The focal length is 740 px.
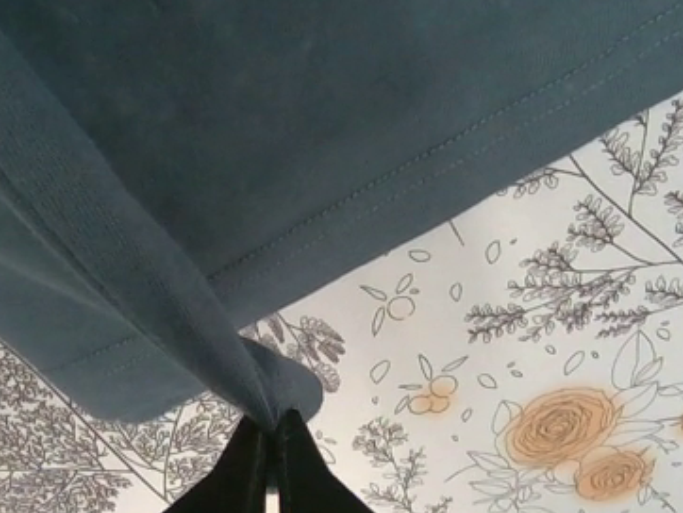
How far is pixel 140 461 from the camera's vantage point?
0.742ft

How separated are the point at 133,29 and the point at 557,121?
0.100 m

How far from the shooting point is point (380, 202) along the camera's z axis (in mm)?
186

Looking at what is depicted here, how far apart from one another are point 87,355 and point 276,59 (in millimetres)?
91

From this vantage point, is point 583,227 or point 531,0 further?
point 583,227

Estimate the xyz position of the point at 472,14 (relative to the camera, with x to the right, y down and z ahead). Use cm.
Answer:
(2.8, -5.2, 16.7)

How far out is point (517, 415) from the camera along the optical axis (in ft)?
0.813

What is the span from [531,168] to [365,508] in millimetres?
123

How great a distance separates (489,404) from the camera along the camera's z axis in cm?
24.1

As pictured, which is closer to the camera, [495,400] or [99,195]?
[99,195]

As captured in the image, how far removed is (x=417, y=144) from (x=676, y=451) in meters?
0.172

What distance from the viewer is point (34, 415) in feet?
0.680

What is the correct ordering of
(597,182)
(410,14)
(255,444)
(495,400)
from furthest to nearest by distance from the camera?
(495,400)
(597,182)
(410,14)
(255,444)

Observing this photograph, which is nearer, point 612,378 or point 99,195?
point 99,195

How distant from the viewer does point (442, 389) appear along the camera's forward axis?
23.3cm

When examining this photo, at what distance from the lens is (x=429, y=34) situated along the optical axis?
167mm

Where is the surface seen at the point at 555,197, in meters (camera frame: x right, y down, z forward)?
(0.055, -0.015, 0.200)

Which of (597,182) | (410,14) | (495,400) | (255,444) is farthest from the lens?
(495,400)

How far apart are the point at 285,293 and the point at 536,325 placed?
0.259 feet

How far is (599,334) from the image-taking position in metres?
0.232

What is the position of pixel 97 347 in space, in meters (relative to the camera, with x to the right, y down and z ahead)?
(-0.064, 0.024, 0.188)

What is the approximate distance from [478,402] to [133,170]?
13.4 centimetres

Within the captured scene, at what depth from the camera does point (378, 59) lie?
168mm
